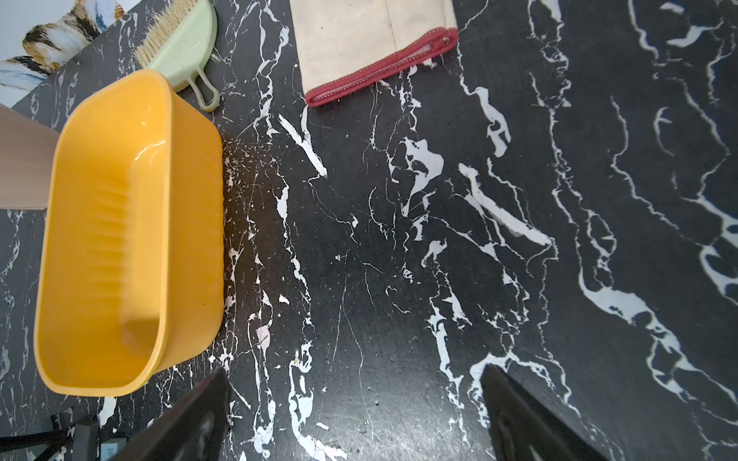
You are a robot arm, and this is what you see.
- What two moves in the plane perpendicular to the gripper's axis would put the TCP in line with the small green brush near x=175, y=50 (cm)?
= left 22.0 / up 13.2
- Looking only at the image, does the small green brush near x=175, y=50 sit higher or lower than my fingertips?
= higher
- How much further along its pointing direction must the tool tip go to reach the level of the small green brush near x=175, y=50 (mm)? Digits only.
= 301
